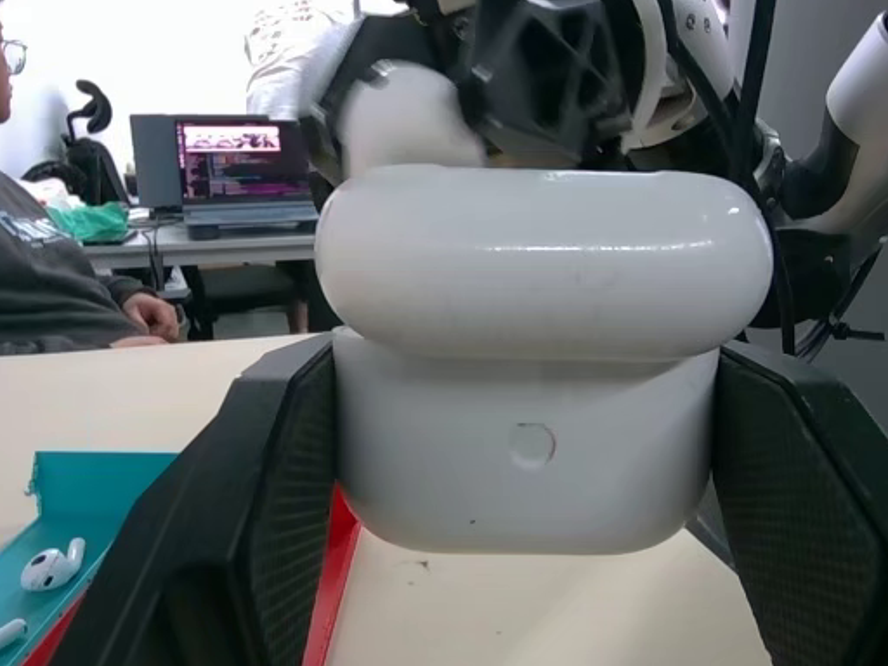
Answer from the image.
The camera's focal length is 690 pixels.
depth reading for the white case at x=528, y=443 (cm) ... 8.6
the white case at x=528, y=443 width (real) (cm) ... 4.9
